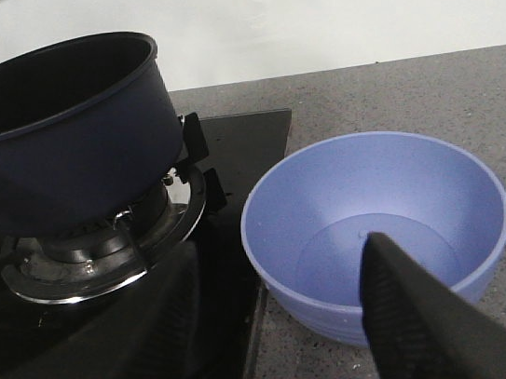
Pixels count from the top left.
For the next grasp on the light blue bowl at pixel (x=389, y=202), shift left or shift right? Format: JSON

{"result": "right"}

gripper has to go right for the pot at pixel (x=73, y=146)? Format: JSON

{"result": false}

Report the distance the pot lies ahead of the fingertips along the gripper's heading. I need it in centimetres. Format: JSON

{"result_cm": 16.4}

